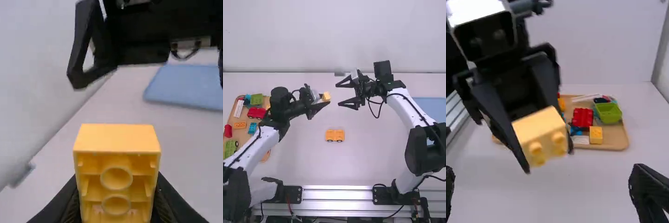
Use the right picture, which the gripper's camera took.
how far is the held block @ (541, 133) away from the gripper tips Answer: 33mm
